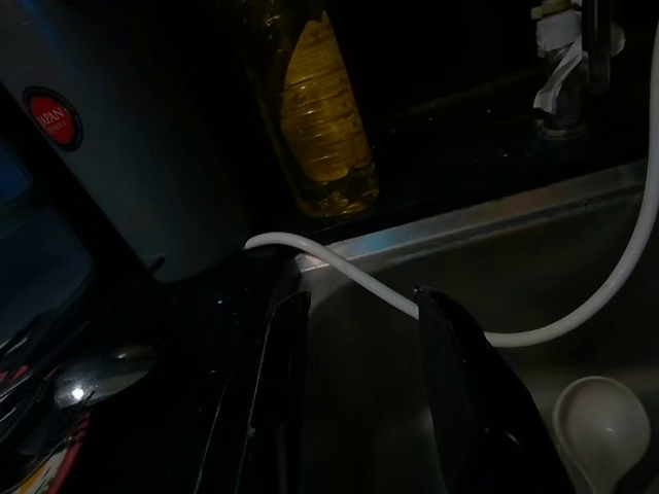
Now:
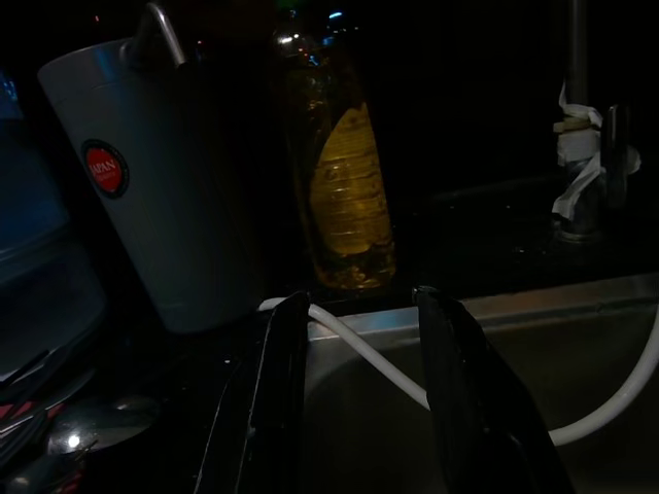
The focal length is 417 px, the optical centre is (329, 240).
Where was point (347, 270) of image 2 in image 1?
[329, 197]
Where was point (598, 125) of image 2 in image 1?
[579, 4]
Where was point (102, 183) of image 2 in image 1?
[54, 135]
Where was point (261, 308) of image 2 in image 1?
[246, 246]
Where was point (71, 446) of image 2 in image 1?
[76, 398]
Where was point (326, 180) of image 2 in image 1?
[295, 105]
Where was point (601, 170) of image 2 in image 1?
[583, 55]
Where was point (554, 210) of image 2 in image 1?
[535, 105]
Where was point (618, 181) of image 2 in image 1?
[601, 65]
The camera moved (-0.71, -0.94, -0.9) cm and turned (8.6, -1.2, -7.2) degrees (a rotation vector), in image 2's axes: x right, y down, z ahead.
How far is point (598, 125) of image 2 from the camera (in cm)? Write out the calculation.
Same point in image 1: (579, 4)
Lens distortion: small
With the camera's turn undone = (579, 4) rotated by (-8.6, 1.2, 7.2) degrees = (597, 109)
Shift in y = 109 - 125 = -16 px
Pixels from centre = 109 - 240 = -131 px
Depth = (focal length * move down - pixels from centre * move ahead) / shift = (417 * (-0.94) - (-131) * (-0.9)) / (-16) = (-391.98 - 117.9) / (-16) = -509.88 / (-16) = 31.9 cm
